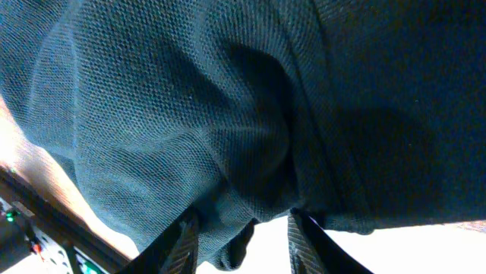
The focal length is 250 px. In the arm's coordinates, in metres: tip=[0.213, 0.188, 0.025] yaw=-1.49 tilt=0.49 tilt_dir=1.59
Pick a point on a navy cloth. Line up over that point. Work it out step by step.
Navy cloth: pixel (244, 109)
Where the gripper would land: (244, 220)
Gap right in the image ≈ 0.000 m
Gap up in the image ≈ 0.045 m
Image right, in the arm's axes = (cos(yaw), sin(yaw)) = (cos(-1.49), sin(-1.49)) = (0.081, -0.997)
Image up, in the arm's axes = (-sin(yaw), cos(yaw)) = (0.997, 0.081)
Move = gap right × image right + gap up × image up = 0.000 × (0.081, -0.997) + 0.045 × (0.997, 0.081) = (0.045, 0.004) m
Target = tip + move = (0.213, 0.188) + (0.045, 0.004) = (0.258, 0.192) m
Length of the move = √(0.045² + 0.004²) = 0.045 m
Already lined up (within 0.02 m)? 0.045 ≥ 0.02, so no
